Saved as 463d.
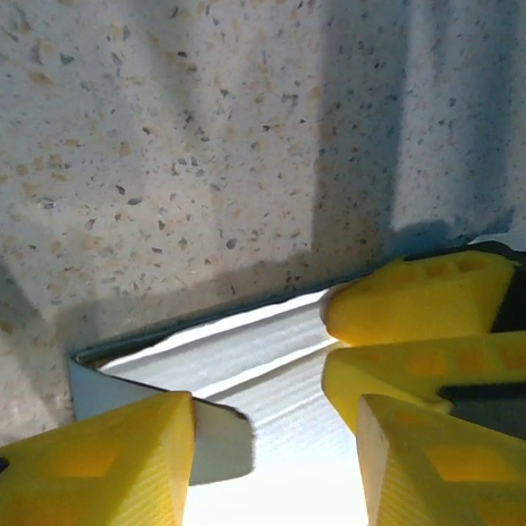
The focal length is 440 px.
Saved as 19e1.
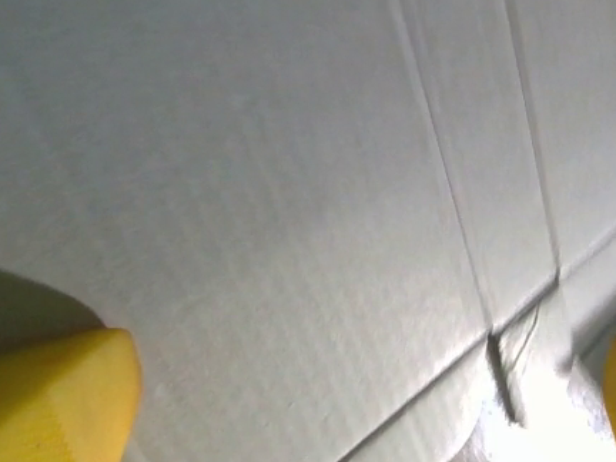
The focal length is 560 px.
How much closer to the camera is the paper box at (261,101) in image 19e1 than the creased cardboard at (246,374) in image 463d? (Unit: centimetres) 4.7 cm
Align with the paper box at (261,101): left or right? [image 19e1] Left
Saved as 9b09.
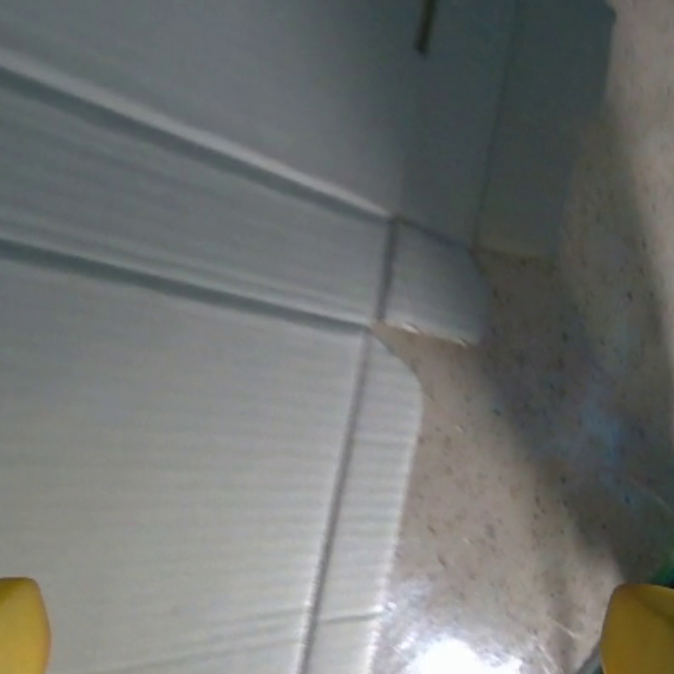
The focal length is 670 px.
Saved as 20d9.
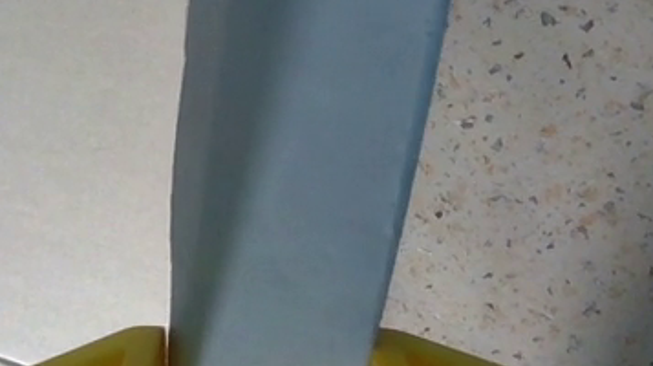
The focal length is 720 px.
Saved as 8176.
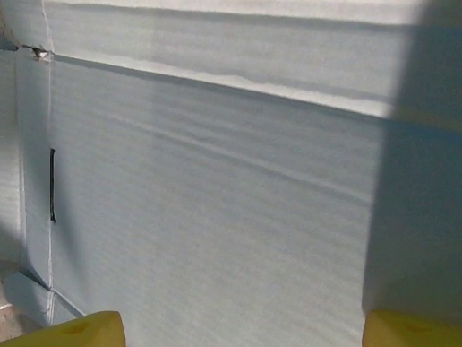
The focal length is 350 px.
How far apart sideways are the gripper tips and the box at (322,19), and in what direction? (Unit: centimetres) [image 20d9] Right by 0.6 cm
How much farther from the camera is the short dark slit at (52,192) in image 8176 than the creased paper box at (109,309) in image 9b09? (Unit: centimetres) 5.3 cm
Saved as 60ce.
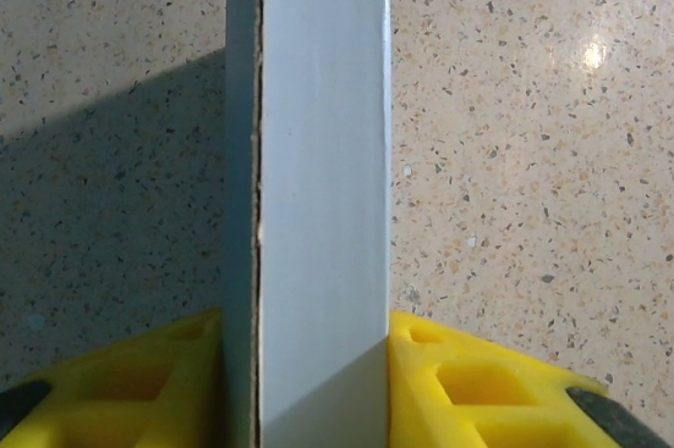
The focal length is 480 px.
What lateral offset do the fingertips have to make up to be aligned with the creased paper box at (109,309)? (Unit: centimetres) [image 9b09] Left by 4.4 cm
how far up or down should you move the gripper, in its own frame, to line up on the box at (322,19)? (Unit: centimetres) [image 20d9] Up by 4.7 cm
